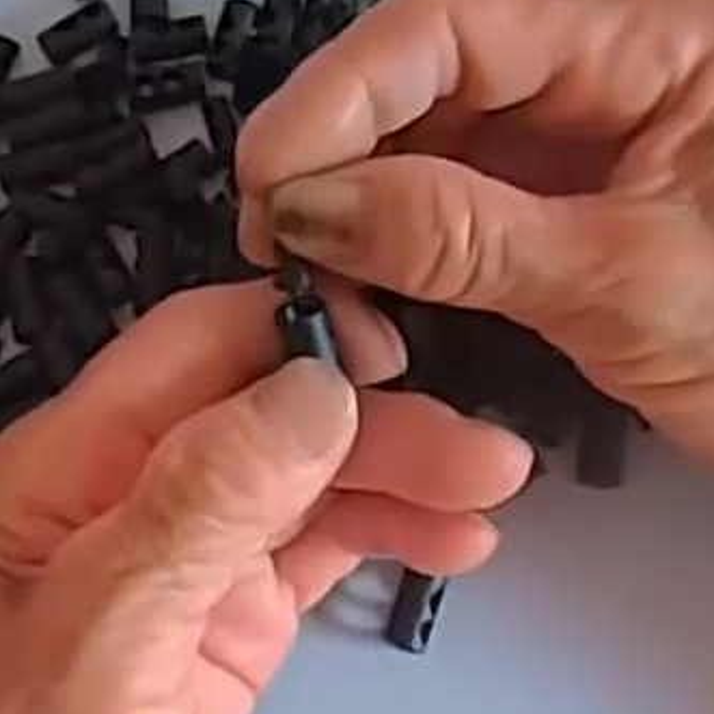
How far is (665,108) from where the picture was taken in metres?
0.218

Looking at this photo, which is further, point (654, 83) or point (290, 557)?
point (290, 557)

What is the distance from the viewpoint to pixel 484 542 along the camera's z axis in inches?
9.21

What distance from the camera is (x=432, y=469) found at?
22.2 centimetres

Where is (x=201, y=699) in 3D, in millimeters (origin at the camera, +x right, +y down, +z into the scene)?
(-27, 60, 240)

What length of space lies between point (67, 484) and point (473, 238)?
0.252 ft

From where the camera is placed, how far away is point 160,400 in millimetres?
223

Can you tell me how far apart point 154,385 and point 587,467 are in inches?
4.09

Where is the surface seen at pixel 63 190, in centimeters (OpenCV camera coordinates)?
(-6.5, -3.6, 29.3)

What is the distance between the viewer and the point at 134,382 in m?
0.224

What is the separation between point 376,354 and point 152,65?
112 mm

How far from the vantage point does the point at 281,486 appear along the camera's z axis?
0.697ft

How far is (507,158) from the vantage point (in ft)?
0.813

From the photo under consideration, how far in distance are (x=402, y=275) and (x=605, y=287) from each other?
3.0cm

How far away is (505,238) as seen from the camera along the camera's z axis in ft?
0.672

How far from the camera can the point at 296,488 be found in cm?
21.4

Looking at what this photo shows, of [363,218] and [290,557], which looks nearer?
[363,218]

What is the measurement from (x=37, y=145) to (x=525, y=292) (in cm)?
13.6

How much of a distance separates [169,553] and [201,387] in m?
0.032

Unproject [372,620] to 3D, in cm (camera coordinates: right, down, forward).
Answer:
(0.3, 5.3, 28.0)
